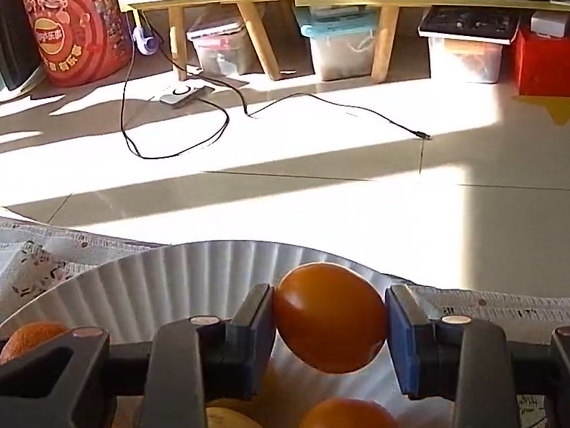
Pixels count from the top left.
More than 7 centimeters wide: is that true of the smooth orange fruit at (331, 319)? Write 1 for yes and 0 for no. 0
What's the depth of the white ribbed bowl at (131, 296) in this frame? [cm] Estimated at 20.2 centimeters.
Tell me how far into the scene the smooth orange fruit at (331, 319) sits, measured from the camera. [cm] Somewhere near 12.8 centimeters.
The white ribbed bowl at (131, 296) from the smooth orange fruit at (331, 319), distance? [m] About 0.110 meters.
